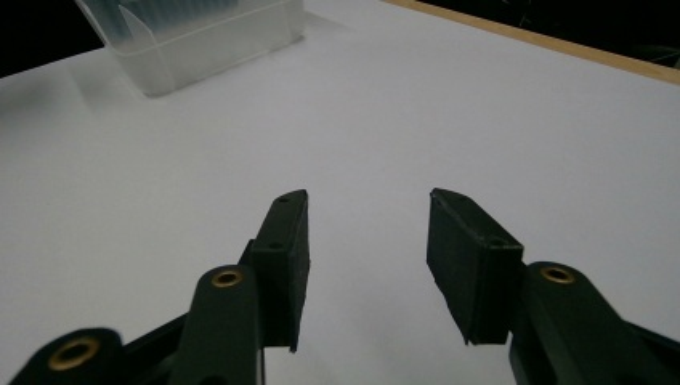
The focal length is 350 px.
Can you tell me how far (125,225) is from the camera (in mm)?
244

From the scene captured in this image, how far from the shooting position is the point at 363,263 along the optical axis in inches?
8.19

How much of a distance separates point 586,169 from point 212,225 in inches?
10.41

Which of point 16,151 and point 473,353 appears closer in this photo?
point 473,353

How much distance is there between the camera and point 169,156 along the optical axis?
29.5 cm

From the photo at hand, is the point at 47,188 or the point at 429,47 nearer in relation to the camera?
the point at 47,188

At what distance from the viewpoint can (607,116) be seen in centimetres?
28.1

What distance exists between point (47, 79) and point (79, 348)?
1.643 ft

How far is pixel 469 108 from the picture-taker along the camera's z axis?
1.006ft

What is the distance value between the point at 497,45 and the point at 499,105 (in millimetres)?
120

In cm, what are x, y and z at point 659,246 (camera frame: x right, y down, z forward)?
(18.4, 3.0, 19.8)

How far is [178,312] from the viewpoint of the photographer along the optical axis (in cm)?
19.5

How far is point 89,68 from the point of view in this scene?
16.94 inches

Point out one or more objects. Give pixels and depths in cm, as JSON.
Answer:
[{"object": "box", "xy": [199, 31], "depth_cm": 35.7}]

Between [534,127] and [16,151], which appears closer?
[534,127]

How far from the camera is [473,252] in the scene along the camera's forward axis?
0.250ft

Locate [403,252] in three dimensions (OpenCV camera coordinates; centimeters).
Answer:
(3.9, 3.6, 21.1)

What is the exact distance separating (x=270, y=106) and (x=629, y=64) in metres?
0.35
